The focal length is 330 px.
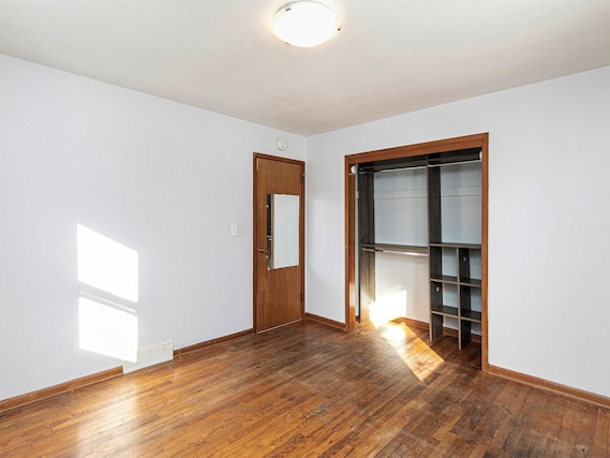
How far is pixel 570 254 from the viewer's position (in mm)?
2628

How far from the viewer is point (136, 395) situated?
2.63 metres

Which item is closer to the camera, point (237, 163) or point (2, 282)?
point (2, 282)

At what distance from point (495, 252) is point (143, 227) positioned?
3.24m

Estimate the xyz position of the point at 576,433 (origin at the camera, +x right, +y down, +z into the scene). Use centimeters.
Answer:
(177, 134, 216)

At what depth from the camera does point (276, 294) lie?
14.0 feet

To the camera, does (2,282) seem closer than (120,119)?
Yes

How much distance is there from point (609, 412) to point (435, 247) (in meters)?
1.94

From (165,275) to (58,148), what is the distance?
1.38m

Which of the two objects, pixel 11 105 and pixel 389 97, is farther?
pixel 389 97

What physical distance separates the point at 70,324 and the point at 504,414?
3.37 meters

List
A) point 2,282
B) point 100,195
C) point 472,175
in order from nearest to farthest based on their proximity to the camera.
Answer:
1. point 2,282
2. point 100,195
3. point 472,175

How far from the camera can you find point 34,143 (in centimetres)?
250

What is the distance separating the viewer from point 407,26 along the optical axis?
1.95 m

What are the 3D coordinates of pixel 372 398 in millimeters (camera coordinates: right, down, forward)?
(525, 1316, 2583)

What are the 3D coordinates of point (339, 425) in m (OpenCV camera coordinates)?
(0.23, 1.33, 2.25)

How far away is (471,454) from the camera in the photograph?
6.47 feet

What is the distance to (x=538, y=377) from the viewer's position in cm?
278

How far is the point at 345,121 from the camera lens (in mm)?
3896

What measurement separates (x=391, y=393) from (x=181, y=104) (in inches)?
129

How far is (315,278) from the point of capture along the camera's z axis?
15.0ft

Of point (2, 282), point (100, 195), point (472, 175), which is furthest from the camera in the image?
point (472, 175)

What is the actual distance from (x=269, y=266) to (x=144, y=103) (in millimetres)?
2222
